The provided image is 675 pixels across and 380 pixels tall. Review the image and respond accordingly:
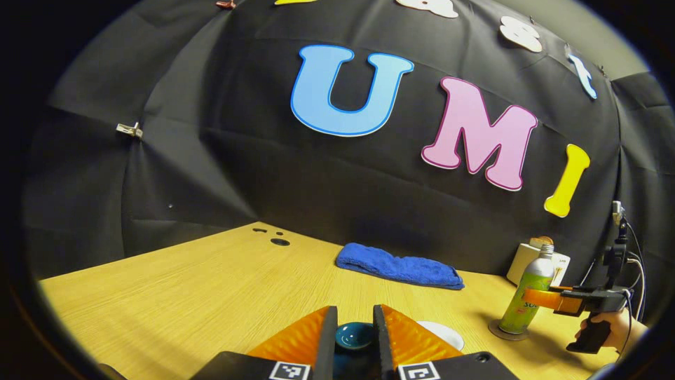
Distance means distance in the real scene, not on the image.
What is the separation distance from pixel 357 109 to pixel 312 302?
532 mm

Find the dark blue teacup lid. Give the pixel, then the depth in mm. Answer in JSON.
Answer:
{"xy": [355, 336], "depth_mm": 99}

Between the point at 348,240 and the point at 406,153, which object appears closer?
the point at 406,153

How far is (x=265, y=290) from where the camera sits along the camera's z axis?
30.1 cm

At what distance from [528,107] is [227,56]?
102.5 centimetres

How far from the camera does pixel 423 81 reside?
54.4 cm

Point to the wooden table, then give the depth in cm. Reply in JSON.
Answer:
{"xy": [189, 292], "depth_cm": 22.1}

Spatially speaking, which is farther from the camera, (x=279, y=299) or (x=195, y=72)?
(x=195, y=72)

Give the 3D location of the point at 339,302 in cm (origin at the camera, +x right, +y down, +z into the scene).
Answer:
(0.0, 20.8, 32.1)

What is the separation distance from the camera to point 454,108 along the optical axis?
534 mm

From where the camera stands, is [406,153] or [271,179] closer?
[406,153]

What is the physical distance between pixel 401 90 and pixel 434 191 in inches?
13.44

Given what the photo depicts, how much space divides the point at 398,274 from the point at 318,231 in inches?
11.38

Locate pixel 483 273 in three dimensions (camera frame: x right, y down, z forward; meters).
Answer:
(0.495, 0.318, 0.589)

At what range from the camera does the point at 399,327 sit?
9.5 centimetres

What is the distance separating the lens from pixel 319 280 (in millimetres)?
393

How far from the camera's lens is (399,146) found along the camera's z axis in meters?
0.577

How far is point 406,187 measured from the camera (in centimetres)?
59.1

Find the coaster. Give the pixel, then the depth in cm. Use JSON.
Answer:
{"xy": [503, 335], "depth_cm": 20.9}

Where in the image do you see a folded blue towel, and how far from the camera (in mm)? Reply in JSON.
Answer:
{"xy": [398, 268], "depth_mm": 516}

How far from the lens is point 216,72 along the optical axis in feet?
1.815

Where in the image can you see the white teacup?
(444, 334)
